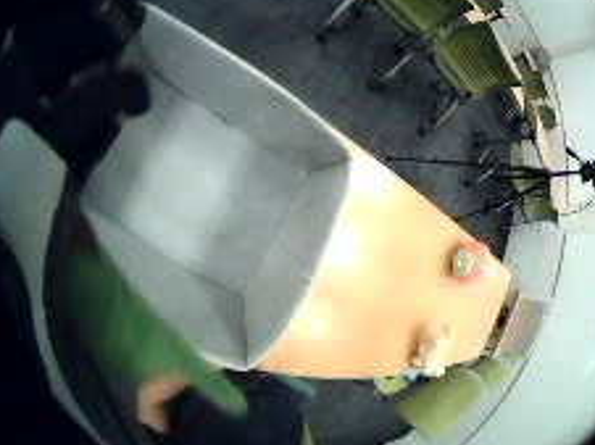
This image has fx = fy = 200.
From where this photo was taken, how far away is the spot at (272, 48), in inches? 40.3 inches.
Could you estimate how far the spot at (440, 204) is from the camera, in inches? 49.8 inches.
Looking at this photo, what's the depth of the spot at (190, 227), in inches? 11.5 inches.
